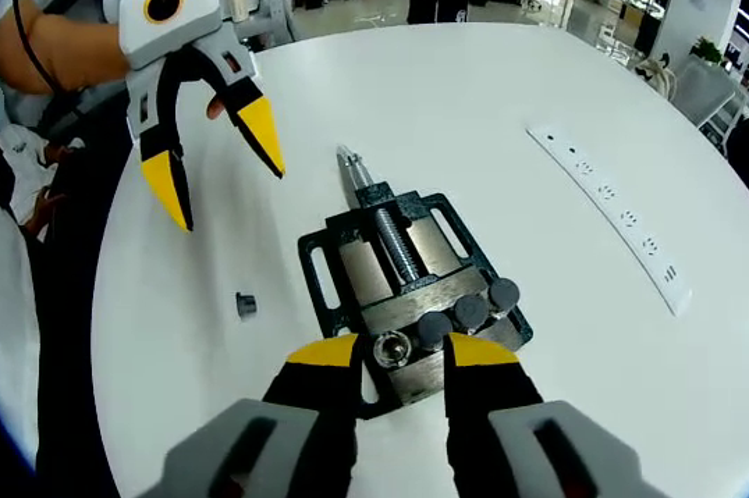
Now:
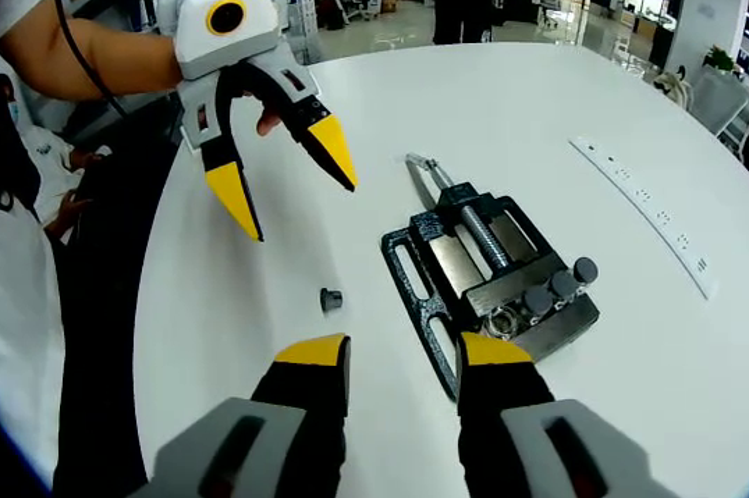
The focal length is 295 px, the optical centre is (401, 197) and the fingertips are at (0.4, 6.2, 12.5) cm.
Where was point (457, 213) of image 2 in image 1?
[371, 216]
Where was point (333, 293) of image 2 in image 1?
[246, 298]
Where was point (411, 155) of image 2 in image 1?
[341, 147]
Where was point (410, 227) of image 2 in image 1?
[325, 229]
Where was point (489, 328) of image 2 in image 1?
[378, 353]
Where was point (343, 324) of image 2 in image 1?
[259, 332]
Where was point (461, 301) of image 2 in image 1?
[359, 318]
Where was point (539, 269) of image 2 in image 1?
[451, 286]
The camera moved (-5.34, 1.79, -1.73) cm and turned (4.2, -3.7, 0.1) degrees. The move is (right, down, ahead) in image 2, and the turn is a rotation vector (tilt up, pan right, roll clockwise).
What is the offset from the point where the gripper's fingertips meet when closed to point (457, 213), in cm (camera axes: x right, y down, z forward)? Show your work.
Same point in image 1: (371, 216)
Lens distortion: small
With the camera's turn undone = (371, 216) rotated by (-4.2, 3.7, -0.1) degrees = (390, 238)
Parallax in x = 390 - 457 = -67 px
Pixels from centre = 390 - 401 = -11 px
Depth = (focal length * move right - pixels from centre * move ahead) / parallax = (295 * (-5.34) - (-11) * (-1.73)) / (-67) = (-1575.3 - 19.03) / (-67) = -1594.33 / (-67) = 23.8 cm
Right of the camera = (x - centre x) * depth / focal length = (457 - 401) * 23.8 / 295 = 4.5 cm
Down from the camera = (y - centre y) * depth / focal length = (213 - 197) * 23.8 / 295 = 1.3 cm
From the fingertips = (right, down, depth) - fingertips = (4.5, 1.3, 23.8) - (0.4, 6.2, 12.5) = (4.1, -4.9, 11.3) cm
Would closing now pinch that exact spot? no
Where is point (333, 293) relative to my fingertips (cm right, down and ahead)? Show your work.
Same point in image 1: (246, 298)
Lens distortion: too large to triangulate
Estimated depth: about 21.0 cm
Right of the camera: about -5.1 cm
Down from the camera: about 7.2 cm
From the fingertips = (right, down, depth) - fingertips = (-5.1, 7.2, 21.0) - (0.4, 6.2, 12.5) = (-5.5, 1.0, 8.5) cm
Would closing now pinch that exact spot? no
